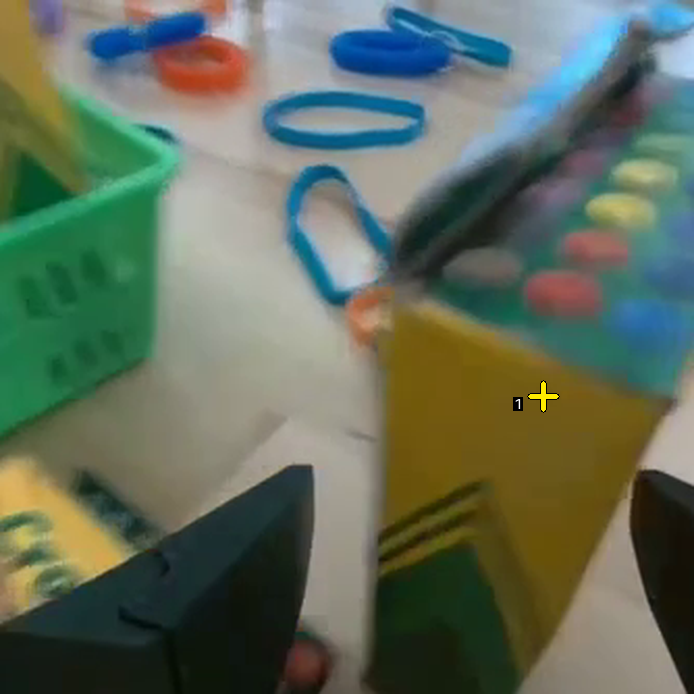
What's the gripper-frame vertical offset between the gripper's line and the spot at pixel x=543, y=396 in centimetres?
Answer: 3.4 up
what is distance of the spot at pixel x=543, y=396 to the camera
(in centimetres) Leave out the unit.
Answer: 5.8
